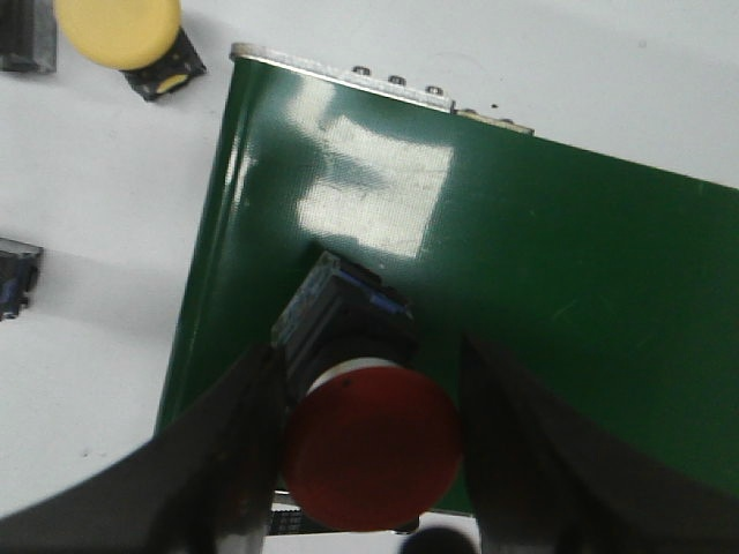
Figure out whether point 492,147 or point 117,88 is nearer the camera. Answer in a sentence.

Of the two, point 117,88 and point 492,147, the one nearest the camera is point 492,147.

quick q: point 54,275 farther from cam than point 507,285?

yep

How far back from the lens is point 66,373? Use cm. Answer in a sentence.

The camera depth at point 66,373 is 26.3 cm.

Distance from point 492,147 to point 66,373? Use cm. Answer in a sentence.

The estimated distance from point 492,147 to point 66,373 is 21.5 cm.

